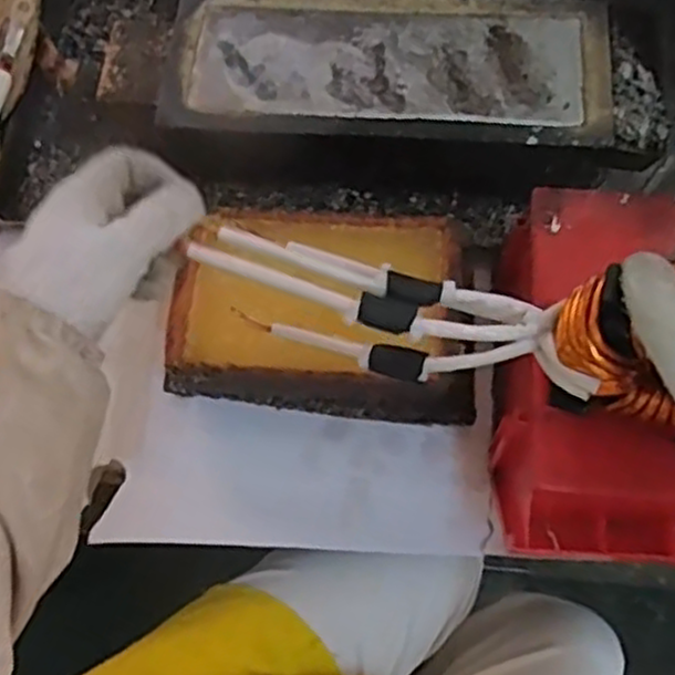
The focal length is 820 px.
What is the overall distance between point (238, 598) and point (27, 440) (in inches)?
9.98

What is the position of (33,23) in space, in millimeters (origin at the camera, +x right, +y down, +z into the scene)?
(-256, -265, 692)

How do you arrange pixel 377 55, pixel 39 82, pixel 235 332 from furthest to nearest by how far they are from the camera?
pixel 39 82 > pixel 377 55 > pixel 235 332

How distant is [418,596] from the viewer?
585 mm

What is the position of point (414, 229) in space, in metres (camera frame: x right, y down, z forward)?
(0.056, -0.079, 0.601)

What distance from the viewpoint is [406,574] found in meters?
0.58

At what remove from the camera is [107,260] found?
40.4 centimetres

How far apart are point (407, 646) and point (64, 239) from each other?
386 mm

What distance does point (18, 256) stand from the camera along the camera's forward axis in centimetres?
39.4

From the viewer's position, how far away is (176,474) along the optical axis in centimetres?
59.8

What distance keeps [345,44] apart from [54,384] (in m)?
0.39

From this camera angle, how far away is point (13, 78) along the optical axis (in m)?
0.68

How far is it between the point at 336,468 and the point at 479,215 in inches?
9.39

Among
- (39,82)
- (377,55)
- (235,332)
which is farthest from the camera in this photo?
(39,82)

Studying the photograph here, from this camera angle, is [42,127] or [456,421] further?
[42,127]

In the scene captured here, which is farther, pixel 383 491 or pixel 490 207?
pixel 490 207

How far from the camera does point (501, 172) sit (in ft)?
2.21

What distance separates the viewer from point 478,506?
0.58m

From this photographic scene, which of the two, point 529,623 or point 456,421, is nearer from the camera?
point 456,421

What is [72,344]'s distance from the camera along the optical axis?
38.8cm

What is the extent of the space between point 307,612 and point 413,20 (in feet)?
1.50

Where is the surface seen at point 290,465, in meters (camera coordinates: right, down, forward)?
(-0.034, 0.093, 0.595)

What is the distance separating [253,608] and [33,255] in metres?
0.30
